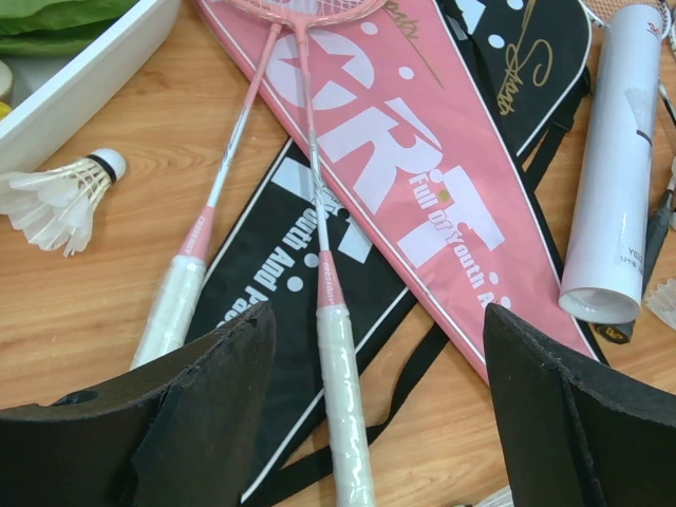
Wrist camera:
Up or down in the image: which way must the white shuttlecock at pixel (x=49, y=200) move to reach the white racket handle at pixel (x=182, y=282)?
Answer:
down
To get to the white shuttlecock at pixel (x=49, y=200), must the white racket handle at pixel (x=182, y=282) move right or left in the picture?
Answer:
left
